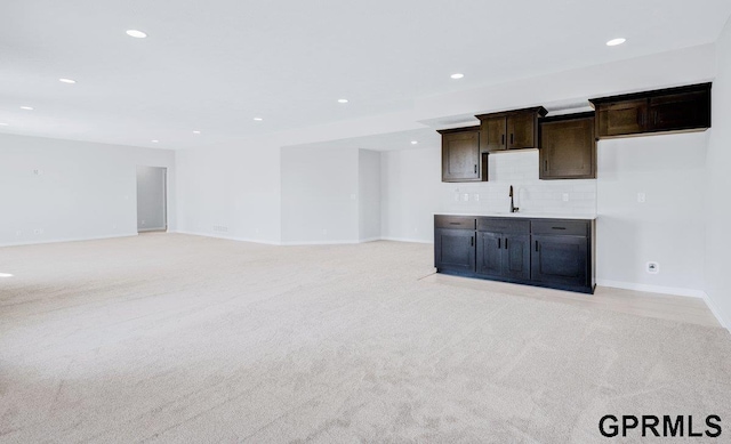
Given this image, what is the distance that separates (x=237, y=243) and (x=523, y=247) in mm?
6652

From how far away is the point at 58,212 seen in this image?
378 inches

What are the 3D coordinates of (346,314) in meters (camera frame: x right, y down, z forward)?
(-0.18, 0.88, 3.75)

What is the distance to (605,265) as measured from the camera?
4.87 metres

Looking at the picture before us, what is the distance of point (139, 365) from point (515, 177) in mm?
4964

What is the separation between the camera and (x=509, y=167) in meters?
5.62

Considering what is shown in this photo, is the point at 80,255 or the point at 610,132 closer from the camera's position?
the point at 610,132

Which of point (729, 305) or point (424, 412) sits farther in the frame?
point (729, 305)

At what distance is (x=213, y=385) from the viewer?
2354 millimetres

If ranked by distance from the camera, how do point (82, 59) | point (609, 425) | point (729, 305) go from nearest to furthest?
point (609, 425)
point (729, 305)
point (82, 59)

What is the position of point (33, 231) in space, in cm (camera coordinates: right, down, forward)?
(-783, 22, 925)

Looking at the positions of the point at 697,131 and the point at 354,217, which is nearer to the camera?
the point at 697,131

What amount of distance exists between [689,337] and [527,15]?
2.90 m

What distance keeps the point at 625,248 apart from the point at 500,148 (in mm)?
1919

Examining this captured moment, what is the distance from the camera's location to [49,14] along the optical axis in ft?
10.2

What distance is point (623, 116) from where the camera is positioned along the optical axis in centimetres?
431

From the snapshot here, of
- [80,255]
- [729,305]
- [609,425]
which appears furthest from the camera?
[80,255]

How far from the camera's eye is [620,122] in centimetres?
433

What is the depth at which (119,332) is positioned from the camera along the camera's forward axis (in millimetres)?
3270

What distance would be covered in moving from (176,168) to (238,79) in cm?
823

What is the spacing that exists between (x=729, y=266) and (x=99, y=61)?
20.4 ft

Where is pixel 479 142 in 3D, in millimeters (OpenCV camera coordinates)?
(1605, -1129, 5539)

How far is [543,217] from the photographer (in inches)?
188
